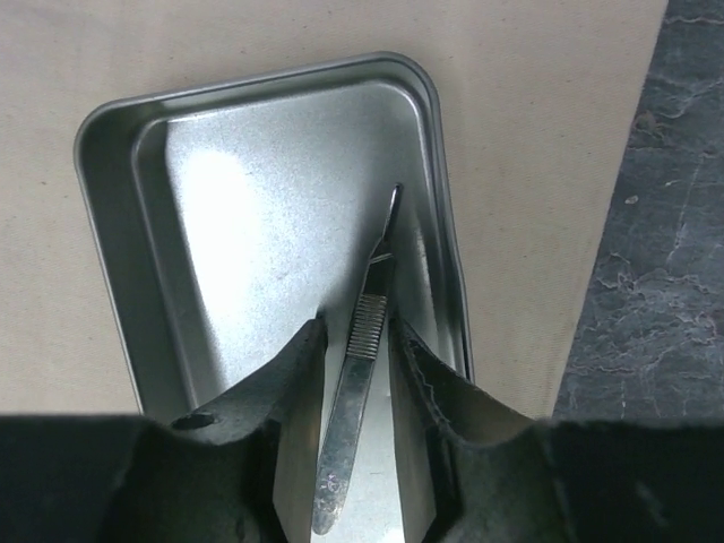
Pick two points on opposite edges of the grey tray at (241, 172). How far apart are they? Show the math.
Physical size ≈ 10.2 cm
Edge pixels: (108, 283), (451, 220)
Size in pixels = sqrt((451 - 108)^2 + (283 - 220)^2) = 349 px
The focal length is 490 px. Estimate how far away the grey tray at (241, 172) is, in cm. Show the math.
Distance from the camera = focal length * physical size / size in pixels = 490 * 10.2 / 349 = 14.3 cm
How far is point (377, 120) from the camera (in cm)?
13.9
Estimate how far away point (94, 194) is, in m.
0.138
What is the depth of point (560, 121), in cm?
13.7
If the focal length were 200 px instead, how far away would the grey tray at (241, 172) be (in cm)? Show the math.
Distance from the camera = focal length * physical size / size in pixels = 200 * 10.2 / 349 = 5.8 cm
